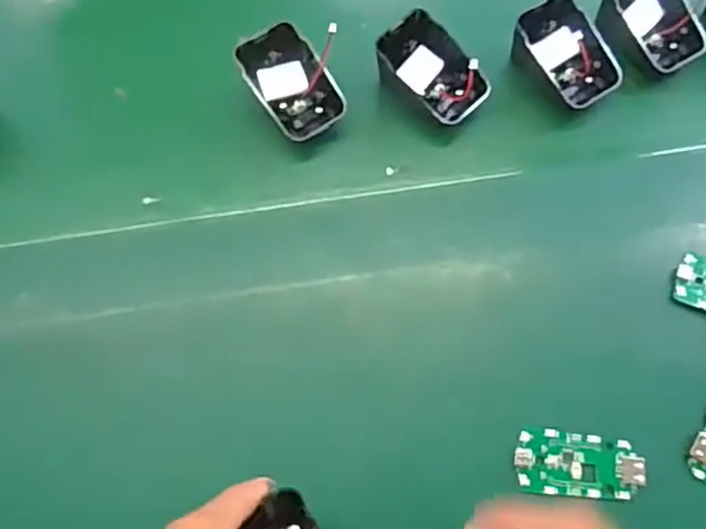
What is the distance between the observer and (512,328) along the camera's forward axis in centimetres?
42.3

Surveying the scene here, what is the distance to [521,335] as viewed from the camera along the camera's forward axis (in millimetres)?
422

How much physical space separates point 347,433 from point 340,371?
41 millimetres

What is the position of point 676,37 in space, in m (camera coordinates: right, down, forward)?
(0.209, -0.146, 0.430)

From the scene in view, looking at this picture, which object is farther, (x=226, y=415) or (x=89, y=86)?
(x=89, y=86)

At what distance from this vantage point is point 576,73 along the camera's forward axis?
42.2 centimetres

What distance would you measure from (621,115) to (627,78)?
0.083 feet

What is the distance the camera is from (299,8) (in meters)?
0.65

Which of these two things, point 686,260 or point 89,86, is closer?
point 686,260

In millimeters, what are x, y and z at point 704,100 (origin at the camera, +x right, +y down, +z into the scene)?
(229, -107, 437)

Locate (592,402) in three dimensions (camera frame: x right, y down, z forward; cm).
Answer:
(14.1, 8.1, 40.3)

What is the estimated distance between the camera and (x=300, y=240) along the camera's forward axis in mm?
416

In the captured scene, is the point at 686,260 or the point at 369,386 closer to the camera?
the point at 686,260

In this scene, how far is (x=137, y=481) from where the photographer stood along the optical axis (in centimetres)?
39.6

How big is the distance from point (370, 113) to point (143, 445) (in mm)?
243

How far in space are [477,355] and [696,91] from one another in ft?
0.74

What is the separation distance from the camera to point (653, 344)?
0.39m

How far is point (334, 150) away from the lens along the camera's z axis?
42.8 cm

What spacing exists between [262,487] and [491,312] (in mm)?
186

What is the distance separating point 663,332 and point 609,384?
1.69 inches

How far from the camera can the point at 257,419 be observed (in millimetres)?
414

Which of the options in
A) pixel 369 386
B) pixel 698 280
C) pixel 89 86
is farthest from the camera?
pixel 89 86

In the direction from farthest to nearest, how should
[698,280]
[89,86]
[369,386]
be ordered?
[89,86]
[369,386]
[698,280]
